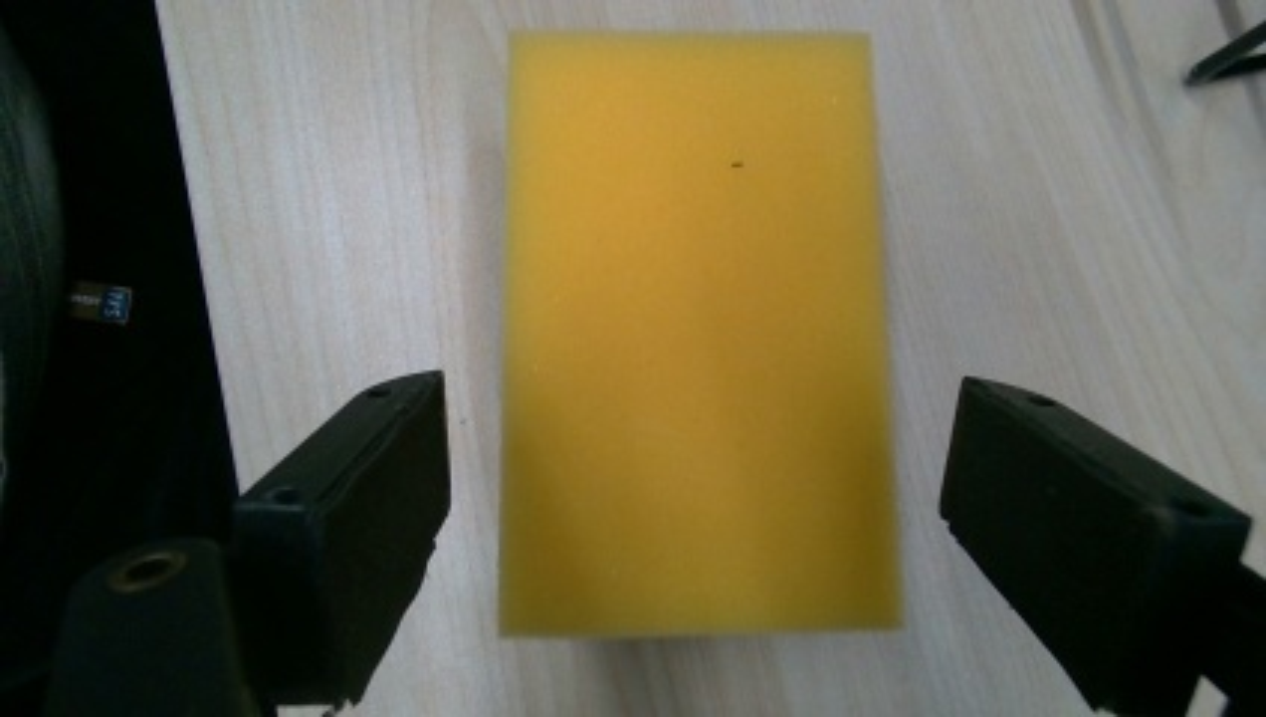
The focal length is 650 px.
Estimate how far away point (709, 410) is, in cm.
11.1
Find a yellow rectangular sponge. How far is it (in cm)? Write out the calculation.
Pixel: (700, 515)
Edge pixels: (506, 334), (885, 334)
Apparent size = 885 - 506 = 379 px
Physical size ≈ 6.6 cm
Distance from the camera = focal length · physical size / apparent size = 650 · 6.6 / 379 = 11.3 cm
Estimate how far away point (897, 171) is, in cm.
15.6
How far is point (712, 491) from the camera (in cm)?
10.9
